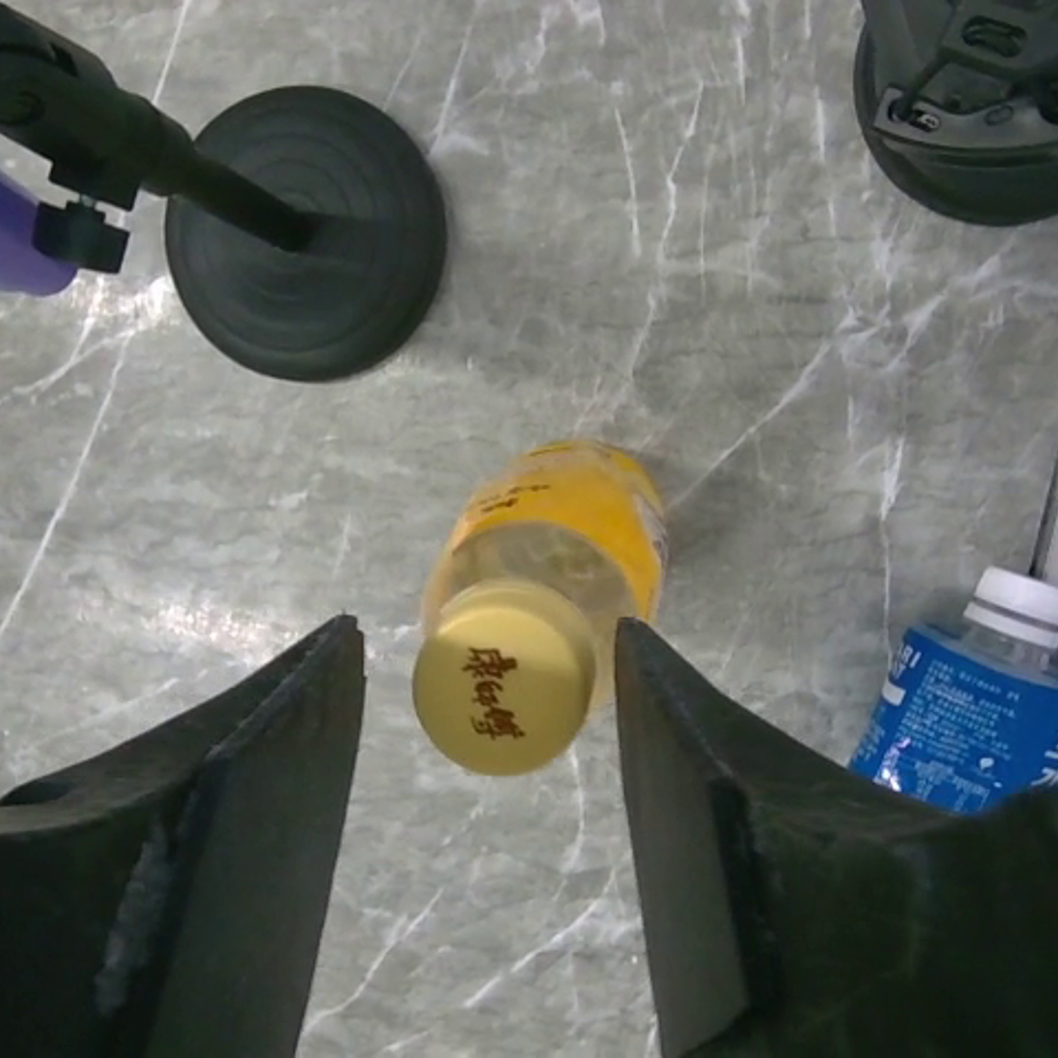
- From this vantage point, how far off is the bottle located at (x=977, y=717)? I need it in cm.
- 29.5 centimeters.
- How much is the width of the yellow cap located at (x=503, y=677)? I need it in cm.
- 2.9 centimeters.
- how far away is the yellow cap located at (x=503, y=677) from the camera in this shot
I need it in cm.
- 14.0 centimeters.
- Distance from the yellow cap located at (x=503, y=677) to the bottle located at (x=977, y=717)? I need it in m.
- 0.227 meters.
